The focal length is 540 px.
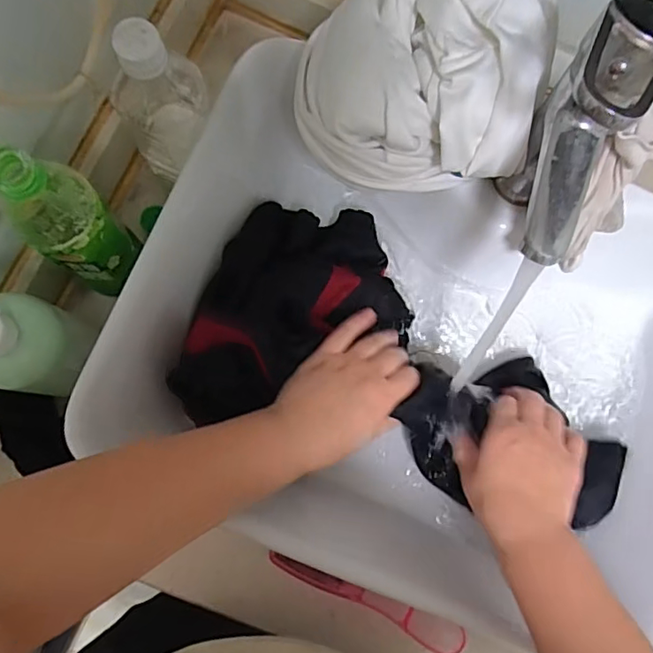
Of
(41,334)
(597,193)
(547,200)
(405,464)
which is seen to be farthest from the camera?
(405,464)

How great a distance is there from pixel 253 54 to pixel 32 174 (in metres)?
0.19

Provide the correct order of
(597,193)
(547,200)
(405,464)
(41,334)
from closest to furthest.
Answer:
(547,200) < (597,193) < (41,334) < (405,464)

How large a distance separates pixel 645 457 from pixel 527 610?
7.96 inches

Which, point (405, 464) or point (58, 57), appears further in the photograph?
point (405, 464)

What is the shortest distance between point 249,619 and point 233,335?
10.75 inches

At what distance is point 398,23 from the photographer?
0.38 m

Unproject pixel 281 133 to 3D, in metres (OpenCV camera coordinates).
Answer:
(-0.038, -0.167, 0.495)

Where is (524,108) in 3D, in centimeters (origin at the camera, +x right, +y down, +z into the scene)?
(12.7, -13.8, 35.1)

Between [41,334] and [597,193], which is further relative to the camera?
[41,334]

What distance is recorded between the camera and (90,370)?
398 millimetres

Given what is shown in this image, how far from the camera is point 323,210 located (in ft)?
1.75

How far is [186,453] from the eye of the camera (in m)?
0.34

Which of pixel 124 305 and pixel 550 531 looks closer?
pixel 550 531

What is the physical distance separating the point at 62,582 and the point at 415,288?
373mm

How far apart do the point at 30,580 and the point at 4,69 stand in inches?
12.38

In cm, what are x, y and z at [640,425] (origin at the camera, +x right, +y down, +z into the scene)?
(28.3, 9.0, 47.0)

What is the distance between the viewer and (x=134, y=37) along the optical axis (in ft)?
1.19

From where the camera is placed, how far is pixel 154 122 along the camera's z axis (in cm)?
48.5

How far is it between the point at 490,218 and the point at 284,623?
39.9 centimetres

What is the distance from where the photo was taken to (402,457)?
0.49m

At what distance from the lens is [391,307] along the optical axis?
0.49m

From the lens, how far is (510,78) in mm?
341
